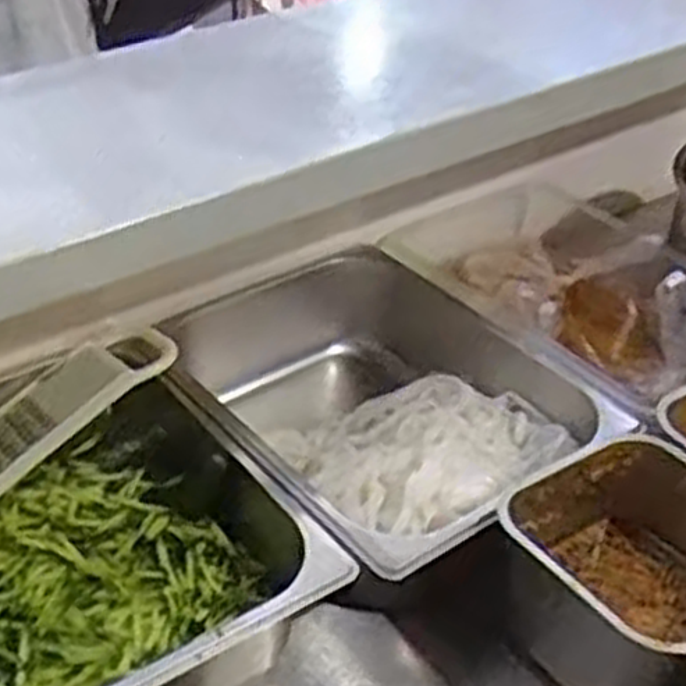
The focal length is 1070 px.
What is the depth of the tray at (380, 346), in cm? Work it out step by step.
Opposite edges: (163, 325), (635, 424)
Actual span ≈ 39.2 cm
Span in the image = √((635 − 163)² + (424 − 325)²) = 482 px
Distance = focal length × actual span / span in the image = 1070 × 39.2 / 482 = 87.0 cm
